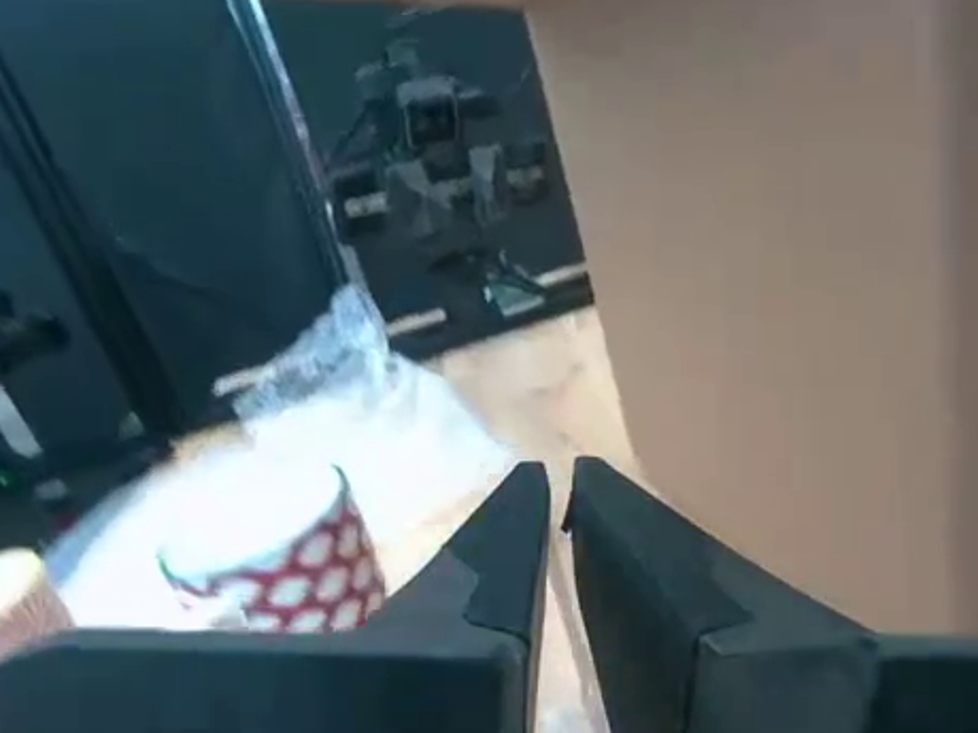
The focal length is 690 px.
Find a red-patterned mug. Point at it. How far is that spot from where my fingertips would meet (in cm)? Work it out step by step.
Where the fingertips would meet: at (556, 483), depth ≈ 10.9 cm
Red-patterned mug: at (266, 561), depth ≈ 27.7 cm
Ahead = object depth - fingertip depth = 27.7 - 10.9 = 16.8 cm
Right of the fingertips ≈ -10.0 cm
Down from the fingertips ≈ 6.0 cm
Total distance = √(ahead² + right² + down²) = √(16.8² + (-10.0)² + 6.0²) = 20.5 cm
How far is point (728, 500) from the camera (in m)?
0.289
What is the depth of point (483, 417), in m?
0.574
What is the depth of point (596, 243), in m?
0.350
